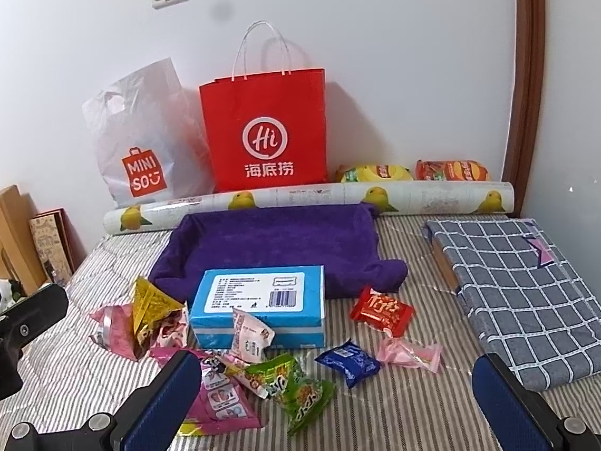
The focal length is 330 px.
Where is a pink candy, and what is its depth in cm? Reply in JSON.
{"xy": [409, 353], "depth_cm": 34.0}
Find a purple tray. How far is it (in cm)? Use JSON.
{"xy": [278, 240], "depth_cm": 55.9}
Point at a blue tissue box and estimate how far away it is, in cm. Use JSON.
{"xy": [260, 312], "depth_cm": 34.4}
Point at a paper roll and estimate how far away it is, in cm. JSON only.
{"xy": [309, 200], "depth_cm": 58.8}
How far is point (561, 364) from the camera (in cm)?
30.3
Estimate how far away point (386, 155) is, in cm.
72.5
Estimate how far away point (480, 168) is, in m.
0.683
